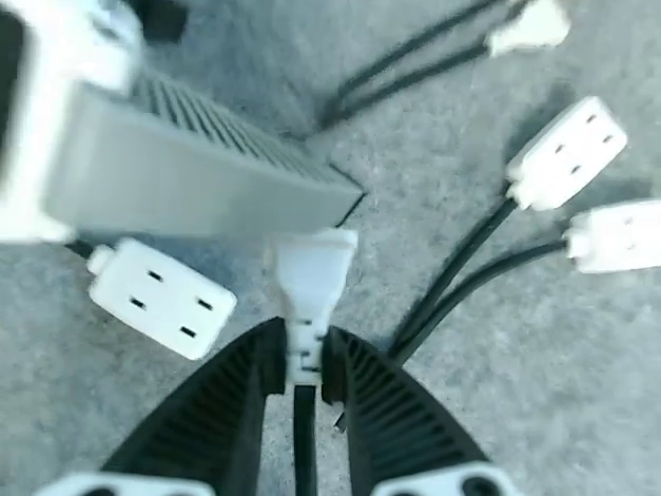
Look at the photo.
### Camera distance of the white outlet socket seen at column 161, row 296?
A) 19 cm B) 9 cm
A

### Along the viewing direction, how far away is the white two-prong plug seen at column 309, row 271?
A) 24 cm B) 45 cm C) 7 cm D) 13 cm
D

### Does pixel column 241, row 375 sit beyond the 19 cm mark from the camera?
A) Yes B) No
B

